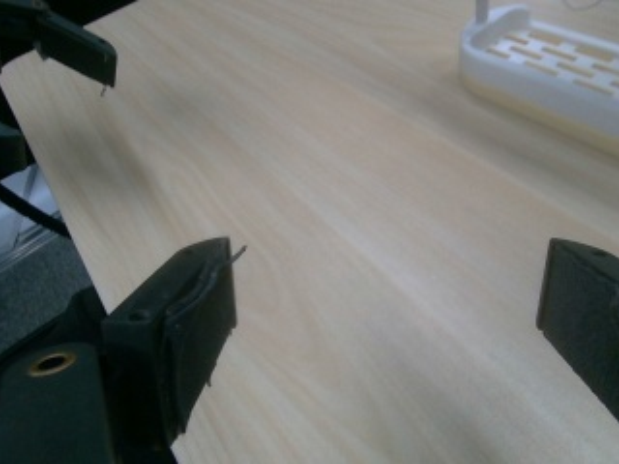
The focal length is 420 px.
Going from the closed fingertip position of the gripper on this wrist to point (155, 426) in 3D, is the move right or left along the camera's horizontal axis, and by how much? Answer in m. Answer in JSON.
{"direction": "left", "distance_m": 0.043}

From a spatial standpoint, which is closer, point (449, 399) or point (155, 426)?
point (155, 426)

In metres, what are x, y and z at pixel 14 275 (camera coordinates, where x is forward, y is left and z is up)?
(1.198, 0.787, -0.117)

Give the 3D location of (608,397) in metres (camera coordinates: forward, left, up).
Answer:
(0.072, -0.055, -0.030)

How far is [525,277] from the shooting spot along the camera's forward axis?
17.1cm

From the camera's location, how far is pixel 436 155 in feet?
0.737

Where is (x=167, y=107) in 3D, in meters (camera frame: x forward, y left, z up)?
(0.324, 0.105, 0.093)

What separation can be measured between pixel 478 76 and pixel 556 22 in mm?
91

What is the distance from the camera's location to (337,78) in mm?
291

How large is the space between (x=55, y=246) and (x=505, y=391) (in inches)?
52.08

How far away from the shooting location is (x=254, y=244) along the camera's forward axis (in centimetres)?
22.3

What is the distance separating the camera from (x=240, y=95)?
1.012ft

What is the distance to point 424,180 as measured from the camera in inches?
8.52

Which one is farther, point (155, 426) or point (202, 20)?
point (202, 20)

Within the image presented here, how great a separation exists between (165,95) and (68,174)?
9.1cm

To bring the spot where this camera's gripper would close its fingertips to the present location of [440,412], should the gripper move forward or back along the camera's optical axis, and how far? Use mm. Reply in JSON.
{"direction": "forward", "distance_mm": 39}

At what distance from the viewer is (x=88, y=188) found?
29.1cm

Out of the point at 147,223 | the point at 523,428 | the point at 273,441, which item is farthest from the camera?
the point at 147,223

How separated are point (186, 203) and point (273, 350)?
4.45 inches

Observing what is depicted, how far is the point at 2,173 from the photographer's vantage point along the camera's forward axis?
19.3 cm

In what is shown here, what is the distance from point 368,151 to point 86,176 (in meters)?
0.194

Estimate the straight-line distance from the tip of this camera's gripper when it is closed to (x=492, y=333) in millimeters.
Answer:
81

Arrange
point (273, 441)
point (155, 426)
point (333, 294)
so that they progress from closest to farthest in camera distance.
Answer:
point (155, 426), point (273, 441), point (333, 294)

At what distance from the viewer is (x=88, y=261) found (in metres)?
0.249

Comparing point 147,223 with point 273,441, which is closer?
point 273,441

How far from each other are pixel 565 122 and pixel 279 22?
0.254 meters

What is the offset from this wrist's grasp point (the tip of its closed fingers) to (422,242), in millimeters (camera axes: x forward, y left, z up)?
(84, -35, 1)
